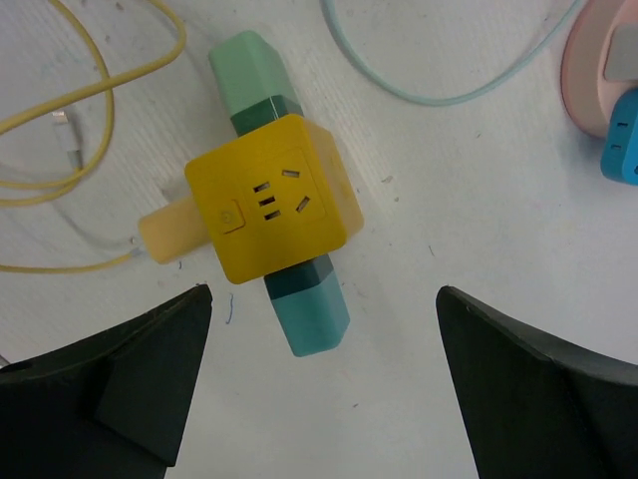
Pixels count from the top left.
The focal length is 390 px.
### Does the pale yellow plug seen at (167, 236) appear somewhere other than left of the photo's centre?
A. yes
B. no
B

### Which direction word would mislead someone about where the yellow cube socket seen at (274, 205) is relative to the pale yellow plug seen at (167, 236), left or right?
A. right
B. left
B

